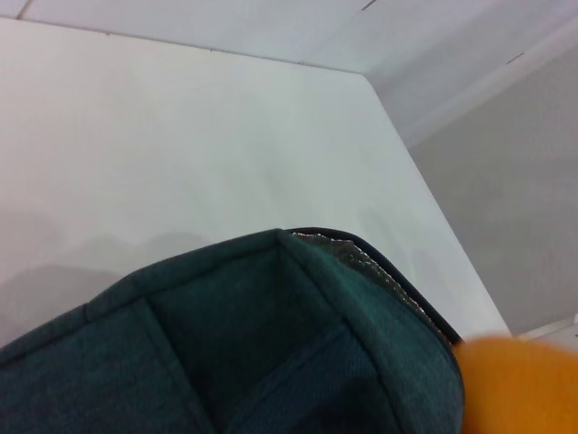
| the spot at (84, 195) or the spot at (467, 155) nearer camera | the spot at (84, 195) |
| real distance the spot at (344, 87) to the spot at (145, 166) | 44.2 centimetres |
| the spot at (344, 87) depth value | 80.4 centimetres |
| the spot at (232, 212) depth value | 48.6 centimetres |
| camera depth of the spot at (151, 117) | 46.2 centimetres |
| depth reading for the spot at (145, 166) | 43.2 centimetres |
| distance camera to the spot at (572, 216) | 139.2 centimetres |
